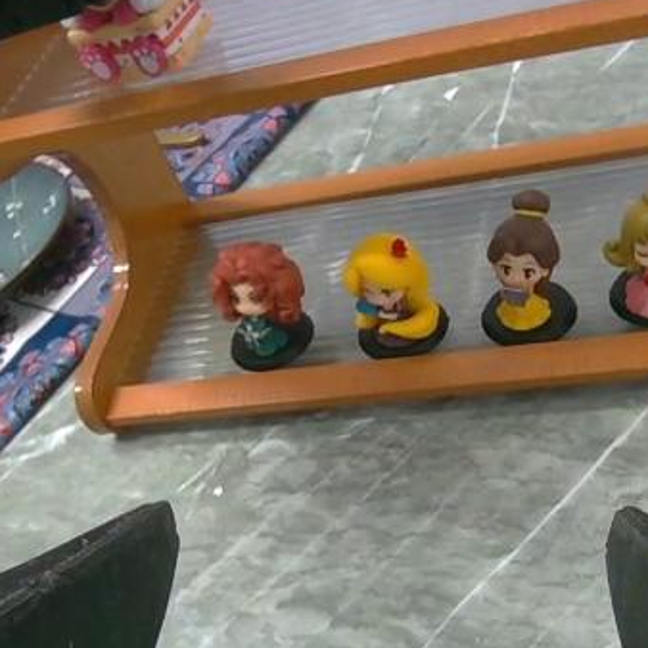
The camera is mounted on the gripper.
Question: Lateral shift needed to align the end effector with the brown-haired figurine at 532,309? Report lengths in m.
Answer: 0.061 right

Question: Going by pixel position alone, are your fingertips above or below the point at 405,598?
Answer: above

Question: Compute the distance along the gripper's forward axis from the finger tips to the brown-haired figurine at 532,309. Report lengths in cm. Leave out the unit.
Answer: 19.2

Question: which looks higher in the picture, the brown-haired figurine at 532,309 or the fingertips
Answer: the brown-haired figurine at 532,309

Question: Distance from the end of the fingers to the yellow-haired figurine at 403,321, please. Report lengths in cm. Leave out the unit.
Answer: 22.6

